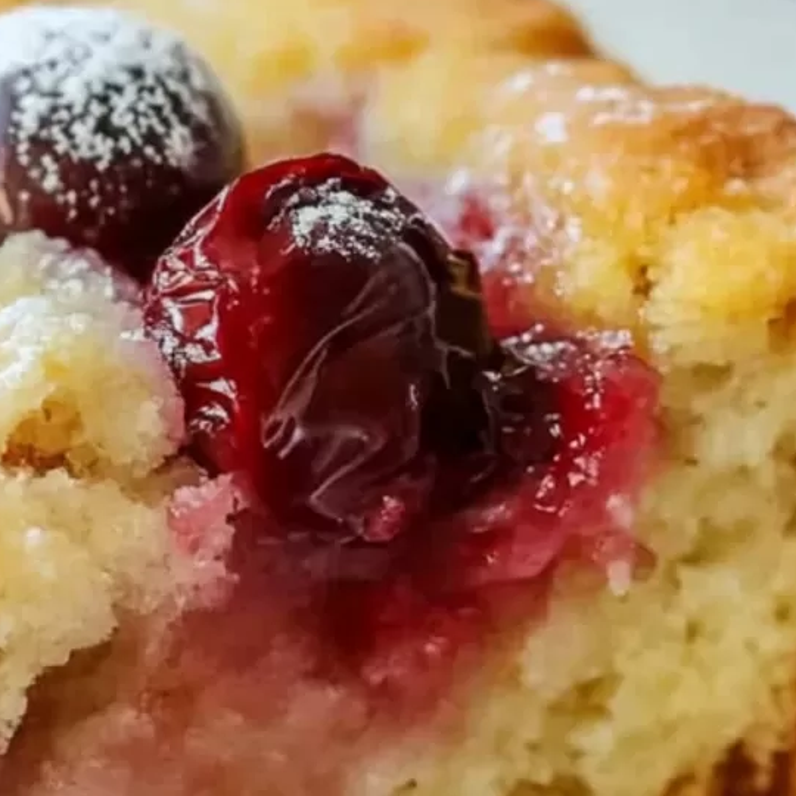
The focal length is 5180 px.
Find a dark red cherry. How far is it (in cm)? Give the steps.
Location: (330, 350)
Edges: (235, 183), (423, 512)
Size in pixels = sqrt((423 - 235)^2 + (512 - 183)^2) = 379 px
Actual size ≈ 2.1 cm
Depth = focal length * actual size / size in pixels = 5180 * 2.1 / 379 = 28.7 cm
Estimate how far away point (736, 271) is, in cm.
29.6
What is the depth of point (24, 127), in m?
0.303
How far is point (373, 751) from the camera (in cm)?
29.7
